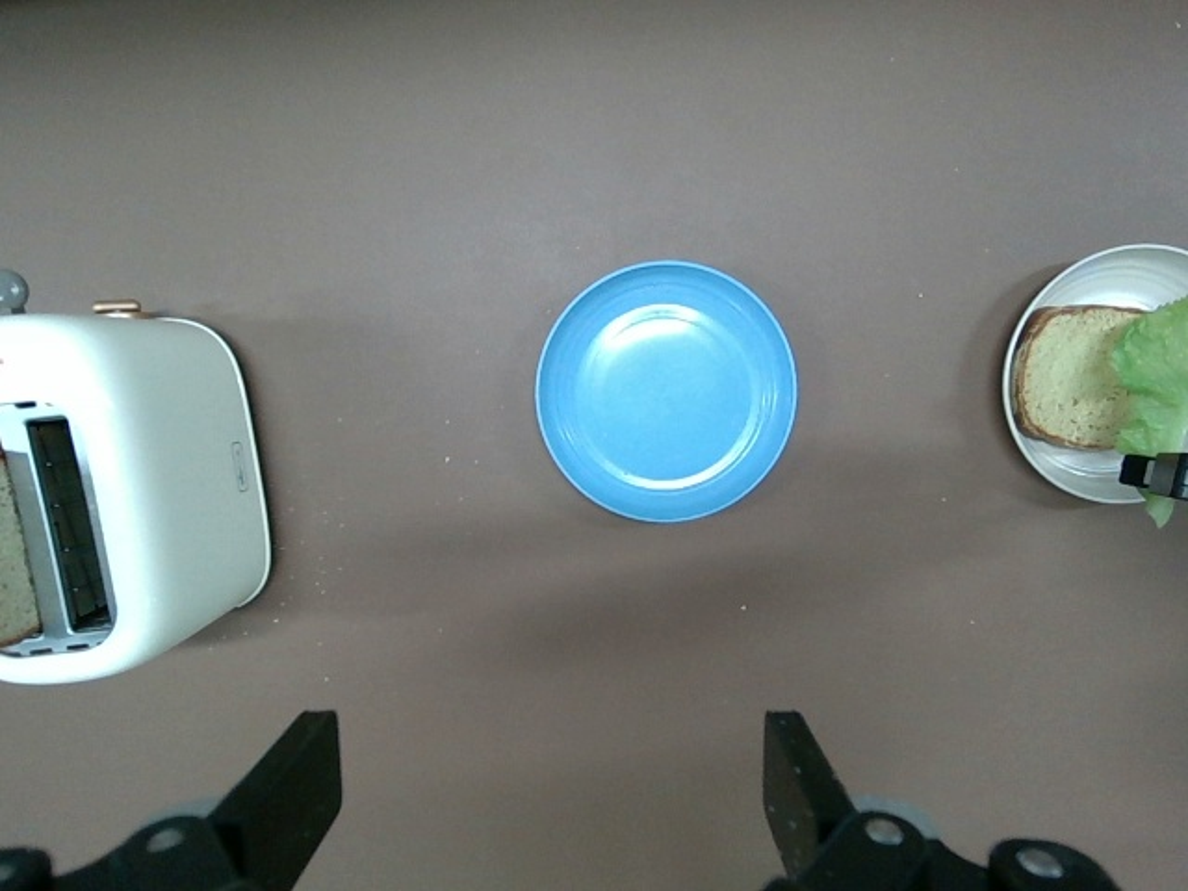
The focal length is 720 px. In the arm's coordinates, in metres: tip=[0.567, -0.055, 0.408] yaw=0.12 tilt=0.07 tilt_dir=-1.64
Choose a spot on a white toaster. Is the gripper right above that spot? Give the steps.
White toaster: pixel (125, 418)
Where the gripper would land: (593, 451)
Offset right in the image ≈ -0.271 m
Offset up in the image ≈ 0.048 m
Image right, in the arm's axes = (cos(yaw), sin(yaw)) = (cos(0.12), sin(0.12)) = (0.993, 0.120)
Image up, in the arm's axes = (-sin(yaw), cos(yaw)) = (-0.120, 0.993)
Move = offset right × image right + offset up × image up = -0.271 × (0.993, 0.120) + 0.048 × (-0.120, 0.993) = (-0.275, 0.015) m
Target = tip + move = (0.567, -0.055) + (-0.275, 0.015) = (0.292, -0.040) m
Distance to move = √((-0.275)² + 0.015²) = 0.275 m
Lined up (within 0.02 m)? 0.275 ≥ 0.02, so no
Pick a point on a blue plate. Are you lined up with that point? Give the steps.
Blue plate: pixel (665, 375)
Where the gripper would land: (593, 451)
Offset right in the image ≈ 0.057 m
Offset up in the image ≈ 0.058 m
Image right, in the arm's axes = (cos(yaw), sin(yaw)) = (cos(0.12), sin(0.12)) = (0.993, 0.120)
Image up, in the arm's axes = (-sin(yaw), cos(yaw)) = (-0.120, 0.993)
Move = offset right × image right + offset up × image up = 0.057 × (0.993, 0.120) + 0.058 × (-0.120, 0.993) = (0.050, 0.064) m
Target = tip + move = (0.567, -0.055) + (0.050, 0.064) = (0.617, 0.009) m
Distance to move = √(0.050² + 0.064²) = 0.081 m
Lined up (within 0.02 m)? 0.081 ≥ 0.02, so no
